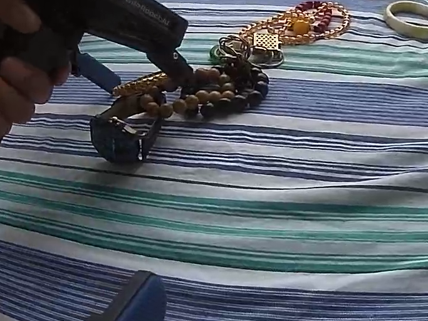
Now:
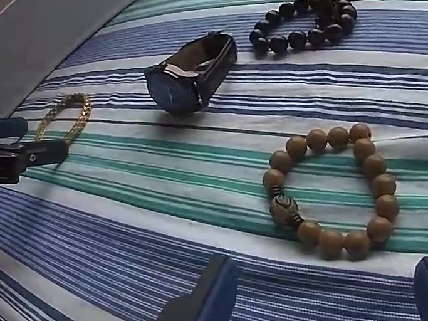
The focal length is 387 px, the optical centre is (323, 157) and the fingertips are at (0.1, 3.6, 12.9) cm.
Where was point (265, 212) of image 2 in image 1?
[201, 245]
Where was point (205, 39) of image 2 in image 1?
[138, 95]
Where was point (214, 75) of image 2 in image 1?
[153, 131]
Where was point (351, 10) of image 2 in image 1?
[265, 78]
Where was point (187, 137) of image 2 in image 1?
[127, 184]
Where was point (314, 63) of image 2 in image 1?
[233, 123]
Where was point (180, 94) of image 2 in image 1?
[123, 146]
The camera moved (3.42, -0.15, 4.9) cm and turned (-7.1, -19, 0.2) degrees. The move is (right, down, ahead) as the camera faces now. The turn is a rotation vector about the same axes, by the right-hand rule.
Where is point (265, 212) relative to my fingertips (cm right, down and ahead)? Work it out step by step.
Match in image 1: (201, 245)
Lens distortion: small
Without the rotation = (201, 245) rotated by (7.1, 19, -0.2) degrees = (335, 193)
Disparity in x = 335 - 265 = 70 px
Pixels from centre = 335 - 323 = 12 px
Depth = (focal length * move right - pixels from centre * move ahead) / disparity = (387 * 3.42 - 12 * 4.9) / 70 = (1323.54 - 58.8) / 70 = 1264.74 / 70 = 18.1 cm
Right of the camera = (x - centre x) * depth / focal length = (265 - 323) * 18.1 / 387 = -2.7 cm
Down from the camera = (y - centre y) * depth / focal length = (212 - 157) * 18.1 / 387 = 2.6 cm
From the fingertips = (right, down, depth) - fingertips = (-2.7, 2.6, 18.1) - (0.1, 3.6, 12.9) = (-2.8, -1.0, 5.2) cm
Is that point where the fingertips would close? no
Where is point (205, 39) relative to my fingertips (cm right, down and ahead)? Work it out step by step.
Match in image 1: (138, 95)
Lens distortion: too large to triangulate
Estimated depth ~ 26.3 cm
Right of the camera ~ -8.6 cm
Down from the camera ~ -8.6 cm
From the fingertips = (right, down, depth) - fingertips = (-8.6, -8.6, 26.3) - (0.1, 3.6, 12.9) = (-8.7, -12.2, 13.4) cm
Is that point where the fingertips would close? no
